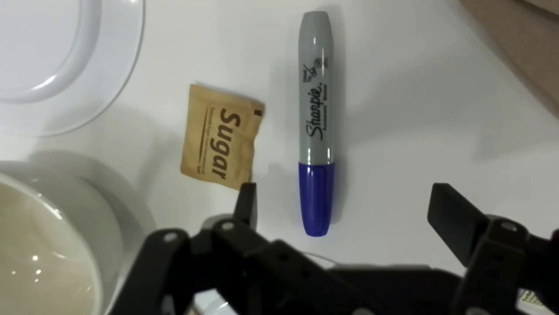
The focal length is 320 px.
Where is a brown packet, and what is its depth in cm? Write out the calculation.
Location: (224, 118)
Opposite edges: (210, 181), (227, 94)
Span in pixels = √((227 - 210)² + (181 - 94)²) = 89 px
True span ≈ 5.9 cm
Depth = focal length × true span / span in pixels = 320 × 5.9 / 89 = 21.2 cm
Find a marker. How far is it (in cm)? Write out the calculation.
Location: (315, 32)
Opposite edges: (300, 123), (331, 123)
Span in pixels = 331 - 300 = 31 px
True span ≈ 1.7 cm
Depth = focal length × true span / span in pixels = 320 × 1.7 / 31 = 17.5 cm
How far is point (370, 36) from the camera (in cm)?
17.7
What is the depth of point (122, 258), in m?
0.207
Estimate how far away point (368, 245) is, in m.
0.217
